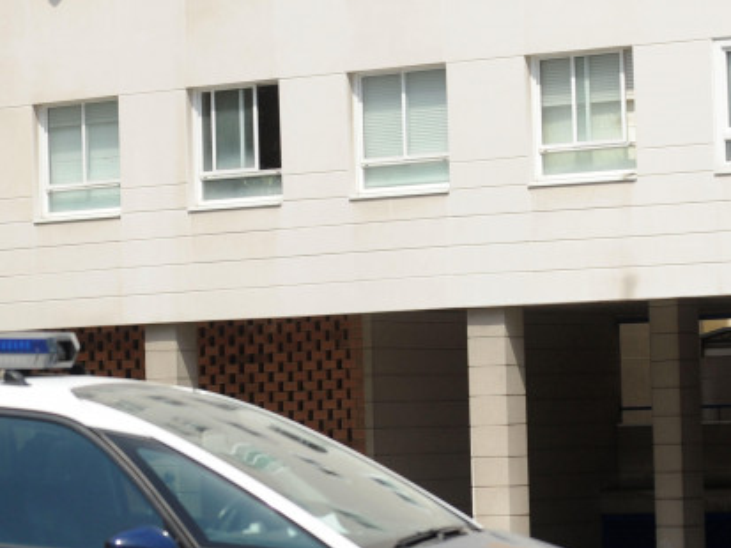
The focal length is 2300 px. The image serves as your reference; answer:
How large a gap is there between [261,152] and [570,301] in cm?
456

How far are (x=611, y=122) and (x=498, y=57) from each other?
5.15 ft

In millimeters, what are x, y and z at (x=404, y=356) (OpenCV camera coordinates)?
(508, 1077, 30100)

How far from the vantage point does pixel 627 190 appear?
2619cm

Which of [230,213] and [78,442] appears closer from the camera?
[78,442]

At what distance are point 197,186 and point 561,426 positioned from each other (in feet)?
23.5

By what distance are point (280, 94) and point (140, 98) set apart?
80.5 inches

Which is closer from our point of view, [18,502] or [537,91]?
[18,502]

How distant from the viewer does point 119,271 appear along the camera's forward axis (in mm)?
29381

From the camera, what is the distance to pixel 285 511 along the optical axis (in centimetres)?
794

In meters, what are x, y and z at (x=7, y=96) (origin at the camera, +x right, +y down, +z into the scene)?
(-4.74, -2.36, 30.30)

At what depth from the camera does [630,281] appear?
2612 centimetres

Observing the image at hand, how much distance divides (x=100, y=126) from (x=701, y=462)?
889 cm

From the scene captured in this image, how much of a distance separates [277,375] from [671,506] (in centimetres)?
535

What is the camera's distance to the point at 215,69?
2872 cm

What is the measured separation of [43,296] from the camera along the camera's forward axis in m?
30.0

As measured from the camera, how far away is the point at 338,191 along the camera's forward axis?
27783 millimetres

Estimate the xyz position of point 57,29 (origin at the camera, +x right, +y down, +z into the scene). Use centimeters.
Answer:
(-402, -320, 2992)

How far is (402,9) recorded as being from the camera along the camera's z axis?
27540 millimetres

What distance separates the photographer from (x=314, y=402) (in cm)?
2984

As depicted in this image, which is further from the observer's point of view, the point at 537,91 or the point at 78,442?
the point at 537,91
